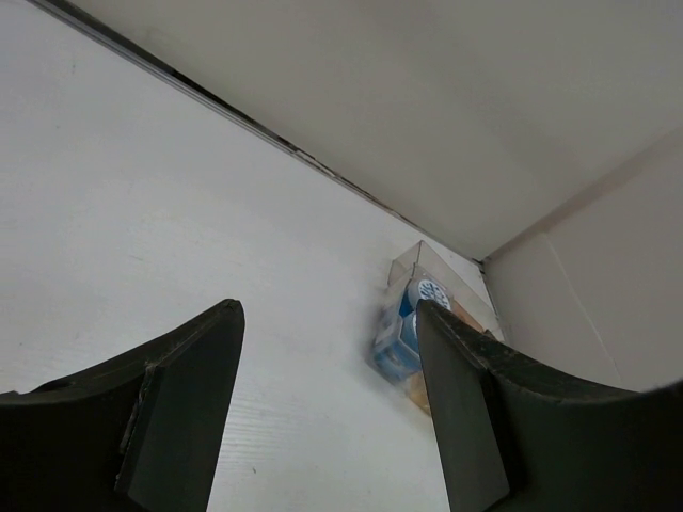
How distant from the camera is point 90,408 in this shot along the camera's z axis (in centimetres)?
6.1

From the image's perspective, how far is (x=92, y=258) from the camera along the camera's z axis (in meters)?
0.339

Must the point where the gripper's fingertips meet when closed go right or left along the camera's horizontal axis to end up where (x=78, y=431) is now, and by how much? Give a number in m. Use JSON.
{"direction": "left", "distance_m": 0.032}

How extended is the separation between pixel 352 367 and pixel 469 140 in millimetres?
459

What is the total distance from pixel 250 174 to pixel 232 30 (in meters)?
0.185

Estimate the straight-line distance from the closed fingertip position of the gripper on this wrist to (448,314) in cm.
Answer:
4.5

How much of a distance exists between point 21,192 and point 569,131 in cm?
79.2

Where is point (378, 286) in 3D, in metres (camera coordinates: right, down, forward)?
(0.050, 0.036, 0.618)

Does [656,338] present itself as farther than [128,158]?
Yes

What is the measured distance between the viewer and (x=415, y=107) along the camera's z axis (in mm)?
659

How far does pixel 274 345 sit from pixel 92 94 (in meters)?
0.325

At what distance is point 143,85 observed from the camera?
0.498 metres

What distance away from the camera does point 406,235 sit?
2.553 ft

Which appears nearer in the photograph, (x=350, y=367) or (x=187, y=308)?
(x=187, y=308)

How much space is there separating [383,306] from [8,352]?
16.89 inches

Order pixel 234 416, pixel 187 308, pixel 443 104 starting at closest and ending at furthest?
pixel 234 416, pixel 187 308, pixel 443 104

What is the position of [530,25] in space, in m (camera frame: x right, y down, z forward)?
(0.260, -0.331, 0.576)

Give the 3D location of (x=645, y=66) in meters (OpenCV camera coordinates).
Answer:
(0.474, -0.308, 0.651)

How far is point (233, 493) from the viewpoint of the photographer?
1.045 feet

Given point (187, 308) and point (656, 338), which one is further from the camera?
point (656, 338)

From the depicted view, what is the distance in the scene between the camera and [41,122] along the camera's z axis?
0.374 m

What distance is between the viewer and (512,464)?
6.5 centimetres

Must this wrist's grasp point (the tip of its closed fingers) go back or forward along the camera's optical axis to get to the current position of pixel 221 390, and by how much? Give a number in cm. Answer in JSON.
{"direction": "back", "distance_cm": 2.7}

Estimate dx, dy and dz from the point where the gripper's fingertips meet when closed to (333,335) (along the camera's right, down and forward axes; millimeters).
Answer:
(-7, 70, 344)

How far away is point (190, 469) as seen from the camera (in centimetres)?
9.9

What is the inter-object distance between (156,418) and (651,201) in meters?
0.931

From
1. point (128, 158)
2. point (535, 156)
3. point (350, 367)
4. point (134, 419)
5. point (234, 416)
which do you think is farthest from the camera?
point (535, 156)
